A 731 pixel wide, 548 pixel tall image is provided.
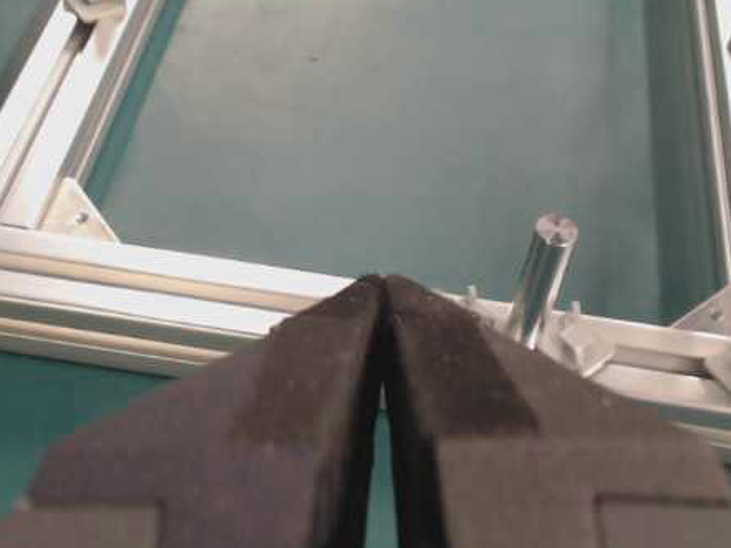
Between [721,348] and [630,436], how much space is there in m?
0.278

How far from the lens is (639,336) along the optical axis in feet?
1.127

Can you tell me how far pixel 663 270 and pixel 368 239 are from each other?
0.368 ft

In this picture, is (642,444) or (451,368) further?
(451,368)

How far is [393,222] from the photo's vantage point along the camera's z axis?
1.324 feet

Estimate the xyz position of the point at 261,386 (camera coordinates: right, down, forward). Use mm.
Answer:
(-10, 10, 97)

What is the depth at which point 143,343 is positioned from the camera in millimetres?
343

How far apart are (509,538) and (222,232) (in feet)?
1.075

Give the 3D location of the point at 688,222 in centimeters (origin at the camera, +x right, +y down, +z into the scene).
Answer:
(12.8, -2.0, 41.9)

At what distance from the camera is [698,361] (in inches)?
13.54

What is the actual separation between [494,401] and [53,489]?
3.9cm

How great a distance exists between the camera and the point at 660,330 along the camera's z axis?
34.6 centimetres

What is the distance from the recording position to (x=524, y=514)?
7.5 centimetres

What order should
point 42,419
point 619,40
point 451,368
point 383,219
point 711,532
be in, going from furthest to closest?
point 619,40 > point 383,219 > point 42,419 > point 451,368 > point 711,532

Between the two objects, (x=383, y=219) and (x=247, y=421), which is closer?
(x=247, y=421)

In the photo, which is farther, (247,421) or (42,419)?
(42,419)

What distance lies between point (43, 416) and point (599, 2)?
33.0 cm

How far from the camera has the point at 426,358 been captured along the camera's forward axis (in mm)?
108

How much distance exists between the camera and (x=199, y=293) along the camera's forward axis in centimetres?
34.5

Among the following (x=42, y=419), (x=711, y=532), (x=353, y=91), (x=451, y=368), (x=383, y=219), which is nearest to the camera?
(x=711, y=532)

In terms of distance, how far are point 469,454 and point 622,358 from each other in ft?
0.906

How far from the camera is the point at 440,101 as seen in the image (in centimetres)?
45.2

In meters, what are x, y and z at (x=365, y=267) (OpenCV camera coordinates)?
(0.000, -0.002, 0.386)
